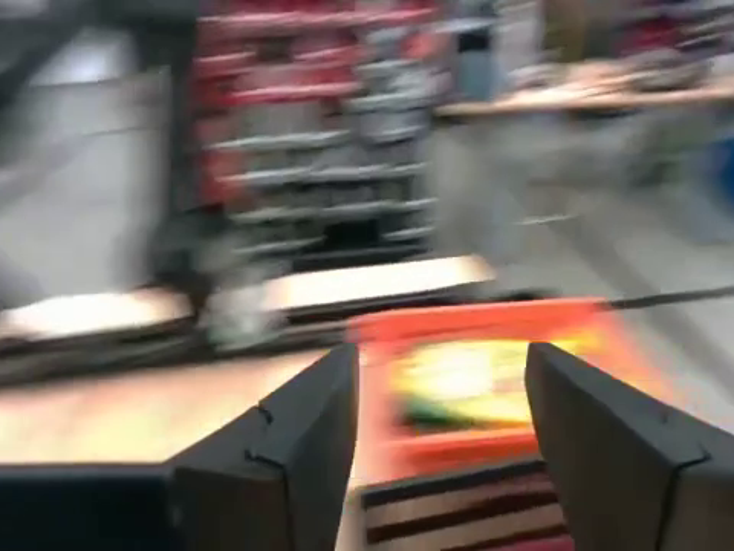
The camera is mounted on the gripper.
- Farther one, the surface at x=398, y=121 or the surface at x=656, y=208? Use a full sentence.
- Ranking the surface at x=398, y=121 and the surface at x=656, y=208 by depth, the farther comes out as the surface at x=656, y=208.
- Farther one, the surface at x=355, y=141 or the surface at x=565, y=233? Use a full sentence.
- Ranking the surface at x=355, y=141 and the surface at x=565, y=233 by depth, the farther comes out as the surface at x=565, y=233.
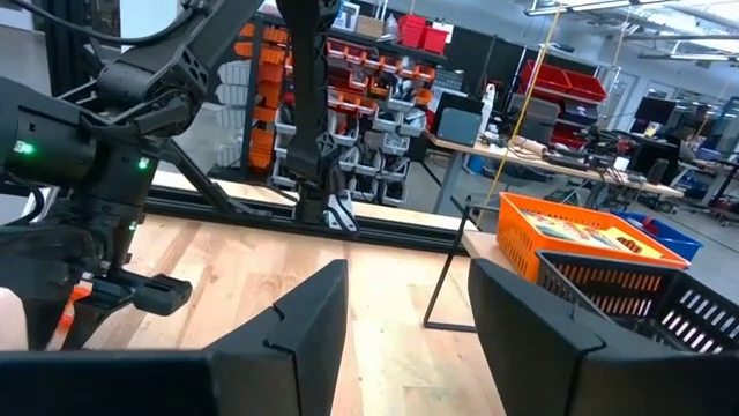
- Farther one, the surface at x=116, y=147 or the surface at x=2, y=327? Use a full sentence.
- Ranking the surface at x=116, y=147 and the surface at x=2, y=327 by depth, the farther comes out as the surface at x=2, y=327.
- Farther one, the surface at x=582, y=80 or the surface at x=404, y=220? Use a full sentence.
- Ranking the surface at x=582, y=80 and the surface at x=404, y=220 by depth, the farther comes out as the surface at x=582, y=80.
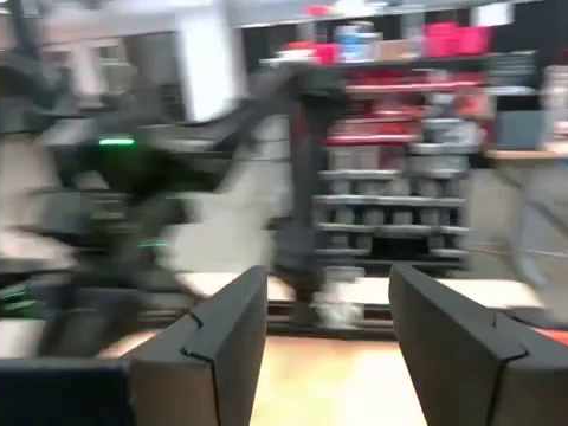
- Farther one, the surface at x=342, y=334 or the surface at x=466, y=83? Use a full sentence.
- Ranking the surface at x=342, y=334 and the surface at x=466, y=83 by depth, the farther comes out as the surface at x=466, y=83.
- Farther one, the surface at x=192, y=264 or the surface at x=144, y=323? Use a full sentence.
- Ranking the surface at x=192, y=264 and the surface at x=144, y=323 by depth, the farther comes out as the surface at x=192, y=264.
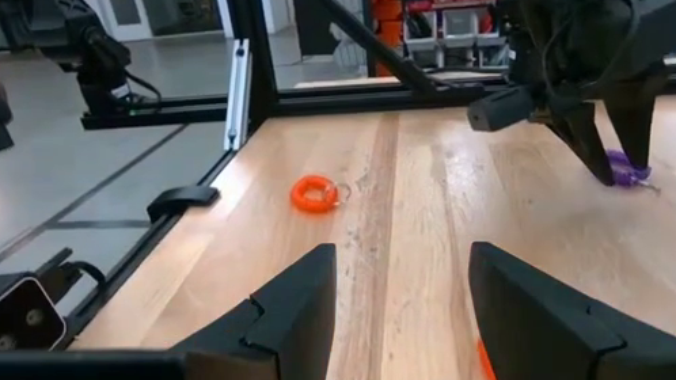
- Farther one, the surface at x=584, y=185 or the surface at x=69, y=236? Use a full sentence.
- Ranking the surface at x=584, y=185 and the surface at x=69, y=236 by depth, the farther comes out as the surface at x=69, y=236.
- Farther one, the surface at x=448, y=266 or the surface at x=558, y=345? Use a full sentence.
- Ranking the surface at x=448, y=266 and the surface at x=558, y=345 by depth, the farther comes out as the surface at x=448, y=266.
